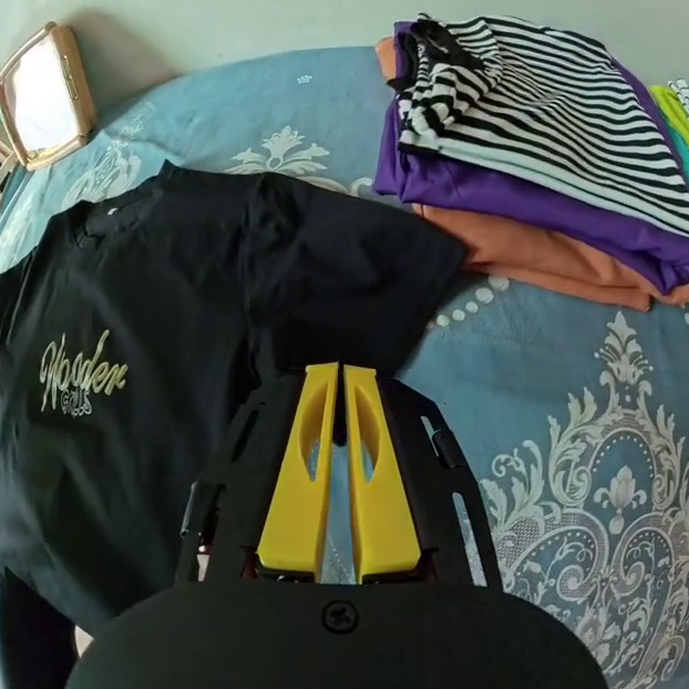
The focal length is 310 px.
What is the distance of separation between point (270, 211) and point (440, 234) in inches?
7.64

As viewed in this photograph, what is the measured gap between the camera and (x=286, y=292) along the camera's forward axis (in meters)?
0.308

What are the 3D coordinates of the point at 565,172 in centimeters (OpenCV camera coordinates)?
(17.8, -14.4, 19.4)

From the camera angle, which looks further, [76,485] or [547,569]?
[76,485]

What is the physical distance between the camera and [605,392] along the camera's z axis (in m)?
0.237

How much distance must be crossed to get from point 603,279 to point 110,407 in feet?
1.839

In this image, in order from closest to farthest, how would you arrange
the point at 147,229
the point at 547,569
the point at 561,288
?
the point at 547,569, the point at 561,288, the point at 147,229

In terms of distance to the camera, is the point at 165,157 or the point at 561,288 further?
the point at 165,157

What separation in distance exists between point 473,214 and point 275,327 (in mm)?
212

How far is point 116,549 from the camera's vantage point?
0.246 meters

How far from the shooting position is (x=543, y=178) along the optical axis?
205 millimetres

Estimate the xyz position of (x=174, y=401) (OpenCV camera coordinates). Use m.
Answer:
(-0.180, 0.057, 0.294)

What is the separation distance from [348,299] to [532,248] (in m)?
0.181

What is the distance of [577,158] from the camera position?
0.207 m

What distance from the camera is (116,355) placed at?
324 mm

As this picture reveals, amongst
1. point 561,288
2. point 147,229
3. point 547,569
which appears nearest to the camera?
point 547,569

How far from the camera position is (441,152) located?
0.222 meters

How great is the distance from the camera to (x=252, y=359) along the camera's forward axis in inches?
11.62

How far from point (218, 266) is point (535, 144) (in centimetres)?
34.1

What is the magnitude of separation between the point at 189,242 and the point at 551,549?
517 mm

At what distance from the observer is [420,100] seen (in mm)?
211

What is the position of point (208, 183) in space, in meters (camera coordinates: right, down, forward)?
(-0.182, -0.222, 0.370)
